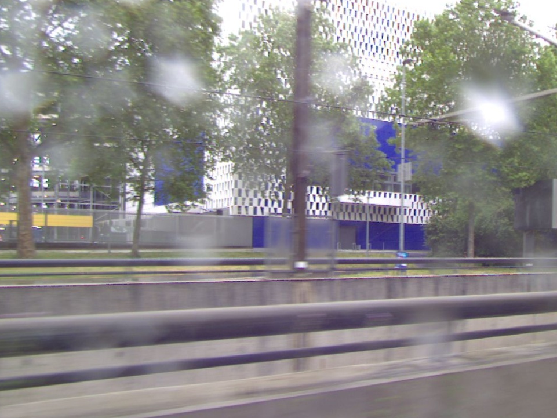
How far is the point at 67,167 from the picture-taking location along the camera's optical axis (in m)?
43.5

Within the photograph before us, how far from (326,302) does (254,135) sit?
36.2 m

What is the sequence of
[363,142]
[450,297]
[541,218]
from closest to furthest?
1. [450,297]
2. [541,218]
3. [363,142]

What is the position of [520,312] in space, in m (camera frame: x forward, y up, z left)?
(14.83, -2.69, -6.57)

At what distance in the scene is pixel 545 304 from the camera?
50.1 ft

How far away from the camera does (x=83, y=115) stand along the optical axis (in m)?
32.8

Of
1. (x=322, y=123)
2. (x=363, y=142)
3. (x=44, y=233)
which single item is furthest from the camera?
(x=44, y=233)

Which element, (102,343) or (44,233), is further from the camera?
(44,233)

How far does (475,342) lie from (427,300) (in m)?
1.93

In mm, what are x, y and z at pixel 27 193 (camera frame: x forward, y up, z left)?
(29931, 693, 12454)

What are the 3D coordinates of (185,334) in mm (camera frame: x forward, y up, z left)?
(10535, -2212, 1689)

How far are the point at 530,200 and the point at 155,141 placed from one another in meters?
23.0

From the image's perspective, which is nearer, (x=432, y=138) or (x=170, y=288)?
(x=170, y=288)

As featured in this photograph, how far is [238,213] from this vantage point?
54.9 metres

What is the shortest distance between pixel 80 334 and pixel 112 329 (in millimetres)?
492

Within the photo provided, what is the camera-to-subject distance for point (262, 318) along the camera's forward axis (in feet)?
36.9

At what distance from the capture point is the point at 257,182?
46.3 meters

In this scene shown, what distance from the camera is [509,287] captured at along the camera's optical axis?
14624mm

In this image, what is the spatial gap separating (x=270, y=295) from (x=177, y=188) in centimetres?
2632

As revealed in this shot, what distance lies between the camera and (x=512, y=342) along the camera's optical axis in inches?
575

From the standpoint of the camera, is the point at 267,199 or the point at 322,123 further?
the point at 267,199

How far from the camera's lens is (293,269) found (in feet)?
38.3

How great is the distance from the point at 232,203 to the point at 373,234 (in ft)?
54.6
